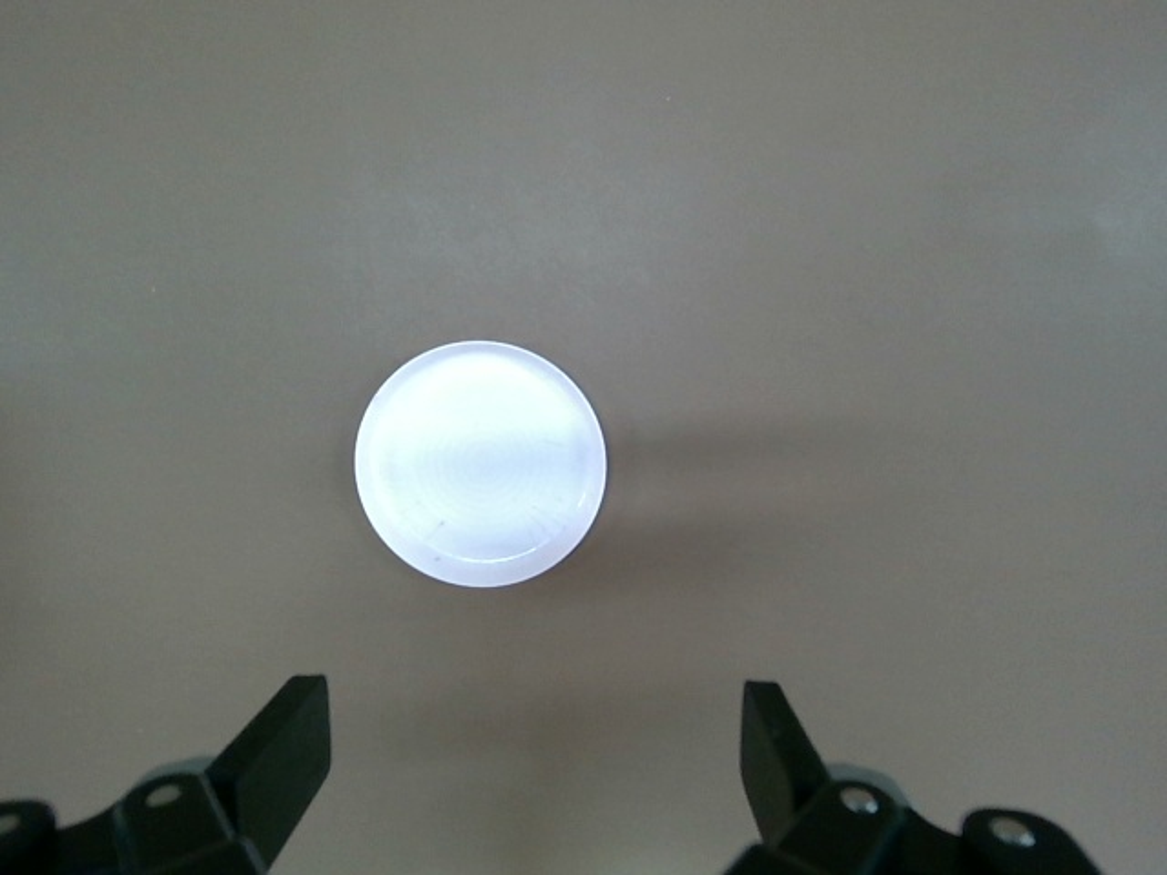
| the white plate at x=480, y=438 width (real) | 18.5 cm |
